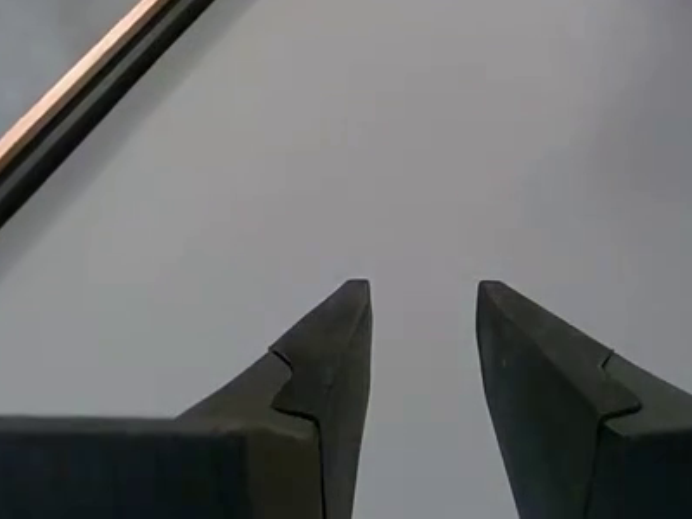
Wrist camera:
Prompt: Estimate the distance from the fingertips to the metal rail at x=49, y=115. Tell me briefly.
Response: 30.7 cm.

